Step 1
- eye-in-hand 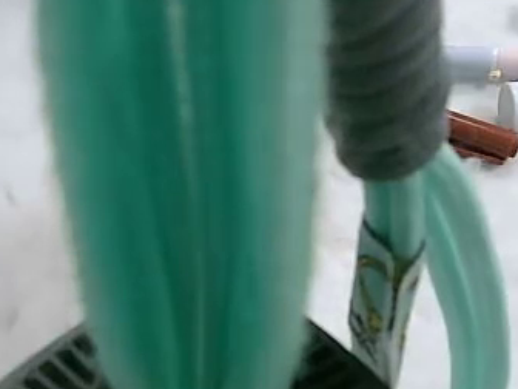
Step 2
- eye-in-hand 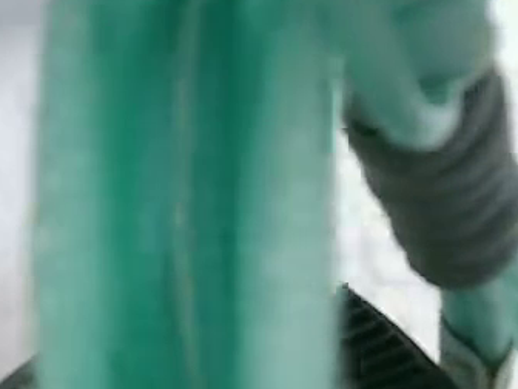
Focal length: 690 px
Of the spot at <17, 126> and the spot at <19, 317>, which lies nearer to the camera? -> Should be the spot at <19, 317>.
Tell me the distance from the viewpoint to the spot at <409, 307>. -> It's about 26.8 centimeters away.
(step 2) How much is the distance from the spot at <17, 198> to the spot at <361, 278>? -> Roughly 15.0 centimeters in a straight line.
